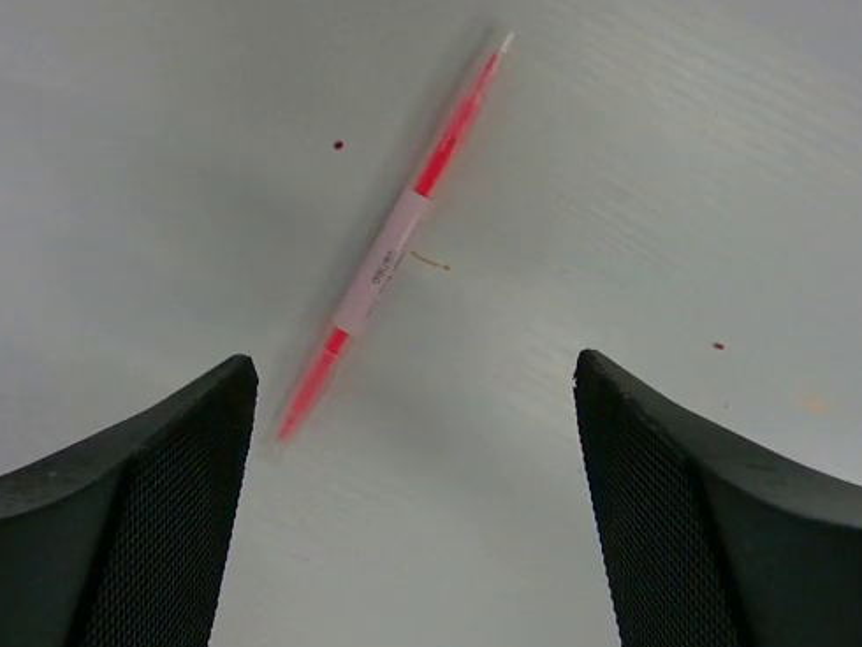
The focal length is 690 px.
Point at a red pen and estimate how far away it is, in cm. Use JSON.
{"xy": [414, 204], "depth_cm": 21.1}
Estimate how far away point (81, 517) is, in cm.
7.5
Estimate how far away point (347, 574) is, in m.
0.244
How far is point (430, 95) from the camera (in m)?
0.203
